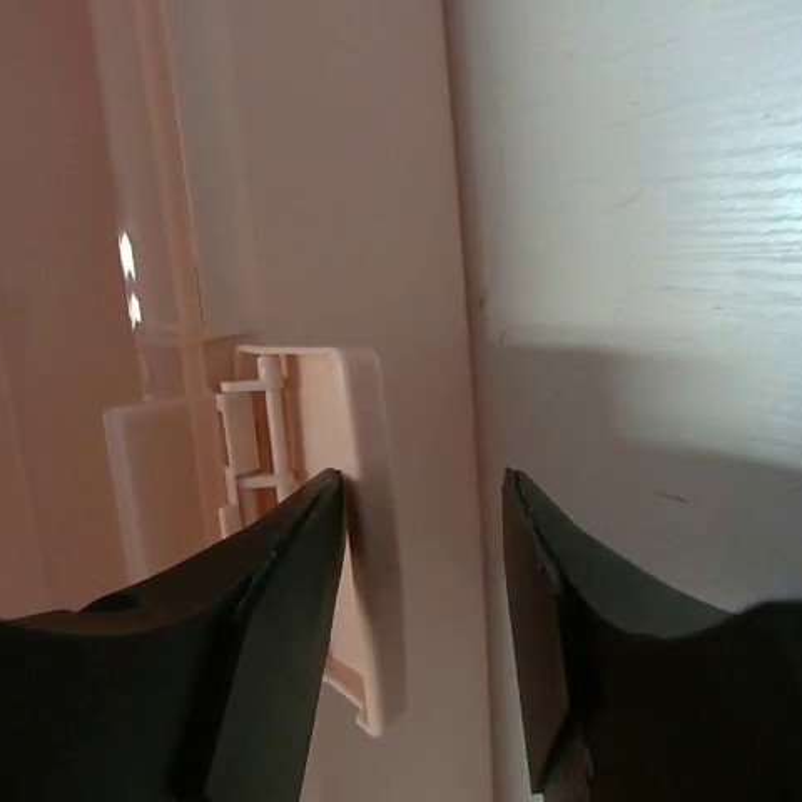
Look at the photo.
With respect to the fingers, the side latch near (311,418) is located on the left.
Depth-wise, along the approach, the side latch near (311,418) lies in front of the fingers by 0.6 inches.
